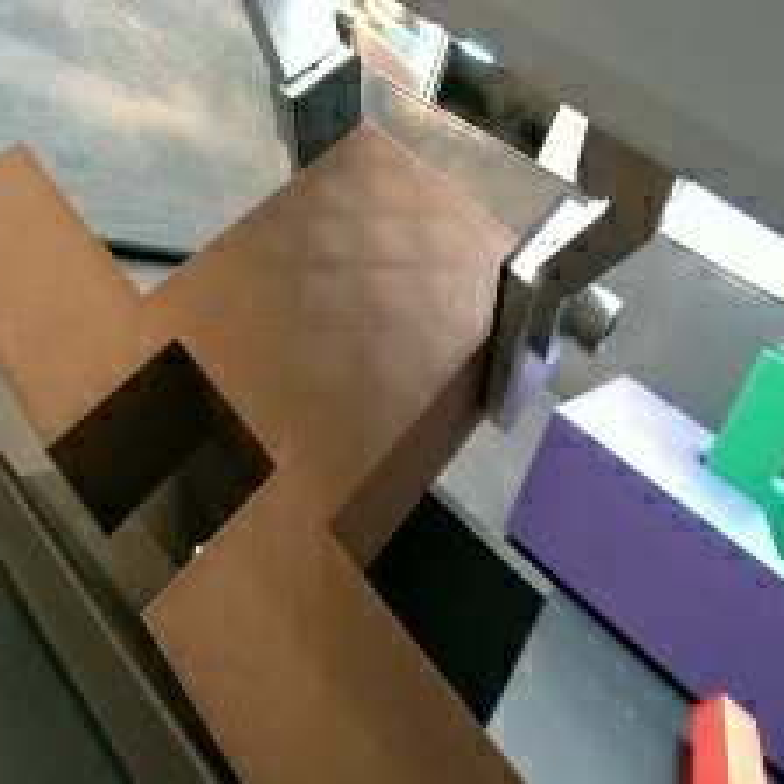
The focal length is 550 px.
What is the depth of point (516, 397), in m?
0.13
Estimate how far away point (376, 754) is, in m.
0.08
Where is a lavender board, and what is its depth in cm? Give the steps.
Position in the image: (617, 498)
Edges: (657, 659), (769, 529)
Size in the image = sqrt((769 - 657)**2 + (659 - 529)**2) = 172 px
True size ~ 7.1 cm
Distance from the camera = focal length * true size / size in the image = 550 * 7.1 / 172 = 22.7 cm
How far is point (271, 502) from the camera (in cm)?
10.3
